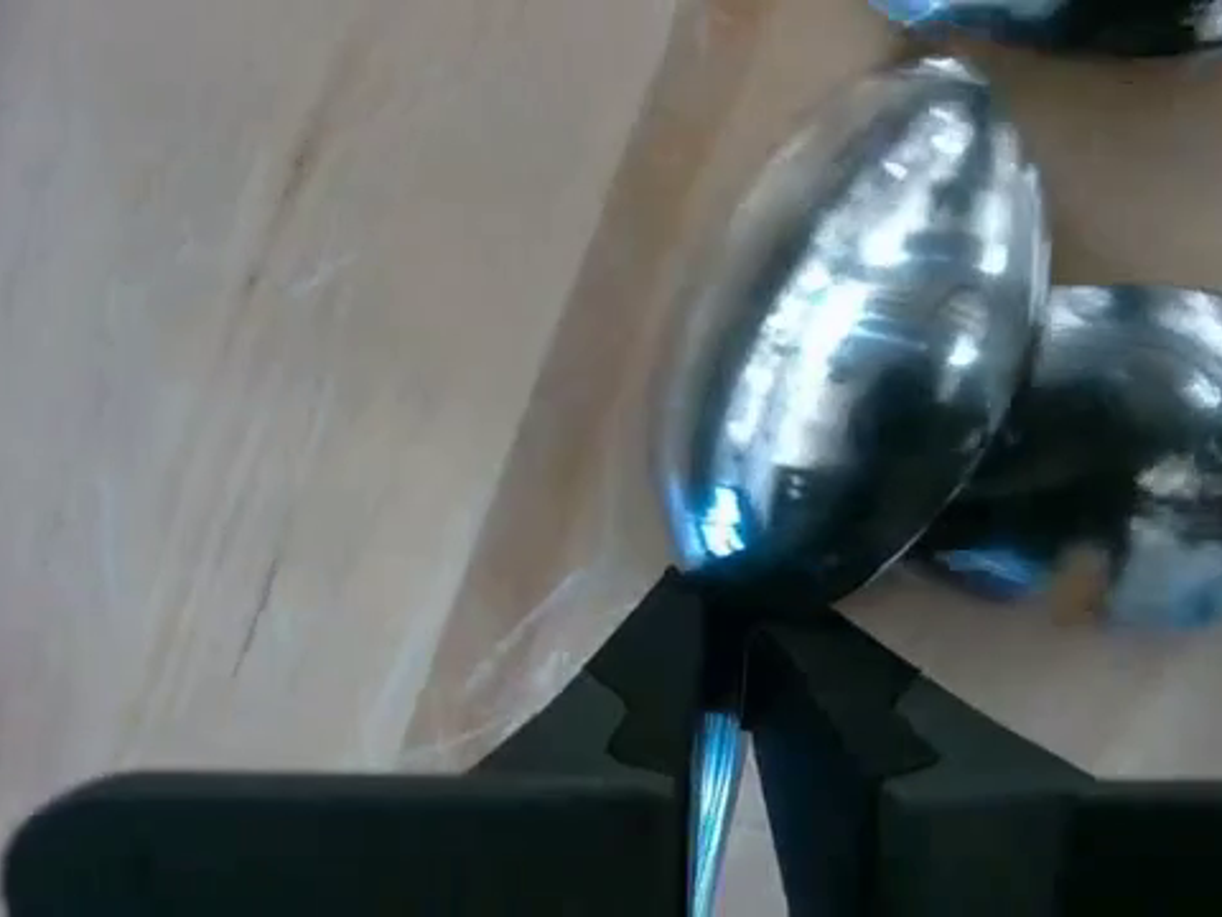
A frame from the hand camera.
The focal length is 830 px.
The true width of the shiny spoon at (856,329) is 35 millimeters.
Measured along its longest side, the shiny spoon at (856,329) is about 56 millimeters.
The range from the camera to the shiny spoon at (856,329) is 81 millimeters.
